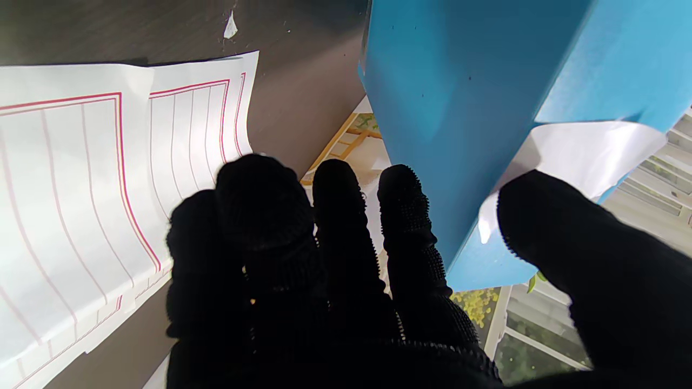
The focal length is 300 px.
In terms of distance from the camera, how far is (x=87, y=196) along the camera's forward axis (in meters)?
0.162

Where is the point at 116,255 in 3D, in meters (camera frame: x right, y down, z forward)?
(-0.145, 0.039, 0.180)

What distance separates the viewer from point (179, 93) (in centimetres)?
19.1

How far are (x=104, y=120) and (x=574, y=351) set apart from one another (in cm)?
64.1

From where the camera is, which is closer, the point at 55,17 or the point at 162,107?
the point at 55,17

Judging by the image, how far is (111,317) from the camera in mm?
253

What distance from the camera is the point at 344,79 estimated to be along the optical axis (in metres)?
0.541

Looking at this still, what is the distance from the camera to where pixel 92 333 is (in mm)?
240

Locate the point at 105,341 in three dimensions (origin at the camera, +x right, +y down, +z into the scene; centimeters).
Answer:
(-23.0, 13.9, 27.0)

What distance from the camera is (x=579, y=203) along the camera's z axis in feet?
0.213

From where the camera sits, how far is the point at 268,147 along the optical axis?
1.270 ft

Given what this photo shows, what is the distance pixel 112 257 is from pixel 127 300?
11.4 cm

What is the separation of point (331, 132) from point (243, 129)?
0.383 m

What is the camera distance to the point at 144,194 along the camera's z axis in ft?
0.645

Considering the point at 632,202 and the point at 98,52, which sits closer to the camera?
the point at 98,52

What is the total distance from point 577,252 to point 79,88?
0.197 meters

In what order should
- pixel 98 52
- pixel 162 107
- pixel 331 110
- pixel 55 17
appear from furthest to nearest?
pixel 331 110
pixel 162 107
pixel 98 52
pixel 55 17

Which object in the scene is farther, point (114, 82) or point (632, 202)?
point (632, 202)

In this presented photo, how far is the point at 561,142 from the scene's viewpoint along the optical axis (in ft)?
0.309

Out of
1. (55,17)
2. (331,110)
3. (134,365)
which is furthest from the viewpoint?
(331,110)

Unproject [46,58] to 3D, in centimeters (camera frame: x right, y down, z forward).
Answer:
(-12.4, -5.4, 11.7)

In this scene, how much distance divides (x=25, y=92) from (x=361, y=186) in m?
0.515

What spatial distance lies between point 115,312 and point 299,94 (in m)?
0.299
